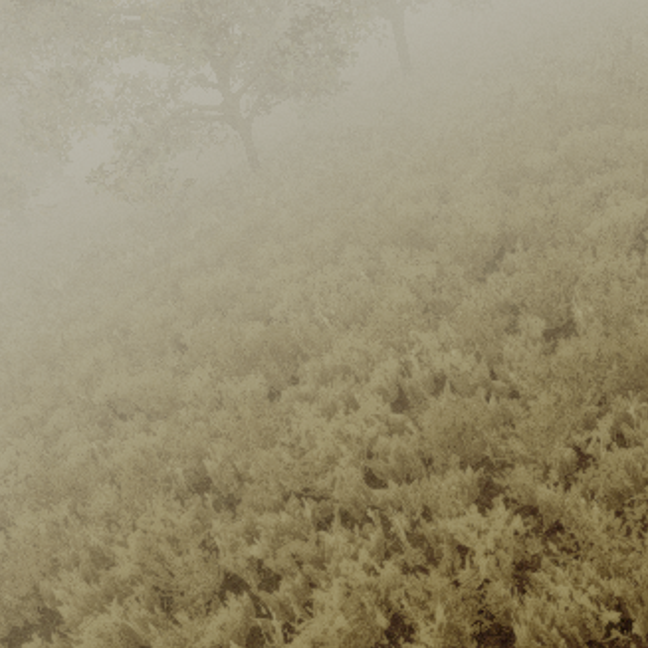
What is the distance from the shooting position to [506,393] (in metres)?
5.81

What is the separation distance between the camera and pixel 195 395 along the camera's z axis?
7.83 metres

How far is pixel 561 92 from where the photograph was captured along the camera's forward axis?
12763mm

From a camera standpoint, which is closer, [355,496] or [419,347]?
[355,496]

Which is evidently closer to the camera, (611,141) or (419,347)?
(419,347)

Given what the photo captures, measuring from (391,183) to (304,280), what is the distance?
11.8 feet

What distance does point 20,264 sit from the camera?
17.3 meters

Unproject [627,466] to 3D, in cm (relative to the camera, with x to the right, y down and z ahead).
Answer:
(214, 100, 423)

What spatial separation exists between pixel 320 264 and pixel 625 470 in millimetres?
6647

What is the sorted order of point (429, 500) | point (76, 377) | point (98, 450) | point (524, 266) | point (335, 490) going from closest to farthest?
point (429, 500), point (335, 490), point (524, 266), point (98, 450), point (76, 377)

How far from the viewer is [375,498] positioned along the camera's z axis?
17.2 ft

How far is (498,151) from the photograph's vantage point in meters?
10.5

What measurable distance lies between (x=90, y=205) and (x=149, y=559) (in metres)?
19.6

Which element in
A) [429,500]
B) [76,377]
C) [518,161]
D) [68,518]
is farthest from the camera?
[518,161]

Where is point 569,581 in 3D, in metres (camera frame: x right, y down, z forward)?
(1.49, 1.55, 3.65)

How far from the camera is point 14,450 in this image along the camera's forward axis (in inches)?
310

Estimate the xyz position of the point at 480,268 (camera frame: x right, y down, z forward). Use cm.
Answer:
(203, -70, 796)

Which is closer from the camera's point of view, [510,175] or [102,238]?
[510,175]

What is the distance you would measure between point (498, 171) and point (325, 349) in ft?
15.3

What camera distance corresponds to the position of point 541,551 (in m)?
4.25

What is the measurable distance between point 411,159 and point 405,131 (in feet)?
10.3

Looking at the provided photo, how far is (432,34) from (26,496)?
3127 centimetres
